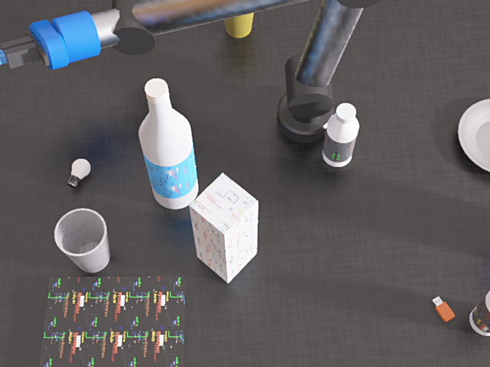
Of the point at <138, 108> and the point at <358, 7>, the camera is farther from the point at <138, 108>.
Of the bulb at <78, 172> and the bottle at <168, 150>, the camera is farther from the bulb.
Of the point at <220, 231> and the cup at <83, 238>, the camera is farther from the cup at <83, 238>.
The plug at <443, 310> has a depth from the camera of 1163 mm.
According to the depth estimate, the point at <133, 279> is 1171 mm from the camera.
